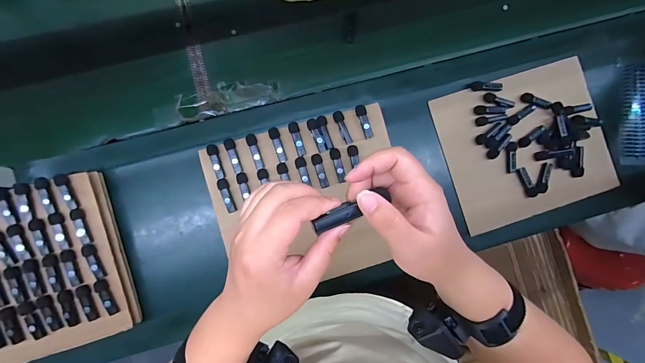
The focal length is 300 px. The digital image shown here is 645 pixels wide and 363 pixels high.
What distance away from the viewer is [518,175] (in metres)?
0.627

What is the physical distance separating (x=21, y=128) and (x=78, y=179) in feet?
0.846

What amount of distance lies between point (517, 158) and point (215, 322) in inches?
25.19

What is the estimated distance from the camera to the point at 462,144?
2.063 feet

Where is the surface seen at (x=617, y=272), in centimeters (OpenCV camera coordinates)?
(89.0, 27.3, 90.3)

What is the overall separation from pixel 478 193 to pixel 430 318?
0.431 m

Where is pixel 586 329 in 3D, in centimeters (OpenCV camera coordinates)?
(62.5, 35.0, 71.0)

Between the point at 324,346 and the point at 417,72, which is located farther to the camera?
the point at 417,72

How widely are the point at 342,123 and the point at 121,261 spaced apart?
1.611 feet

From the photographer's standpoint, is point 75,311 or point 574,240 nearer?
point 75,311

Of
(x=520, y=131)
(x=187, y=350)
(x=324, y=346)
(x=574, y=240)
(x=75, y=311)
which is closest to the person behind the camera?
(x=187, y=350)

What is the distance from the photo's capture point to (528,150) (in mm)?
627

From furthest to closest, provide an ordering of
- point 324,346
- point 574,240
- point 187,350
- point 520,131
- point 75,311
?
point 574,240, point 520,131, point 75,311, point 324,346, point 187,350

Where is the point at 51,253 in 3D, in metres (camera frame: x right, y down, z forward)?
(-0.473, 0.126, 0.524)

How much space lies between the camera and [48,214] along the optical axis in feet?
1.720

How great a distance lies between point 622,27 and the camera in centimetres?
65.9

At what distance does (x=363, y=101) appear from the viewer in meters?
0.621

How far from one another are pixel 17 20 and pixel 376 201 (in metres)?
0.908

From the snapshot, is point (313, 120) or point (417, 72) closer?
point (313, 120)

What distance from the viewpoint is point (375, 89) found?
62.4cm

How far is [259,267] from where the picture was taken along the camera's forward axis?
201 mm

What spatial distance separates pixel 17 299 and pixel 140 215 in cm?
23.0

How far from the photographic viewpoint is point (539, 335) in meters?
0.291
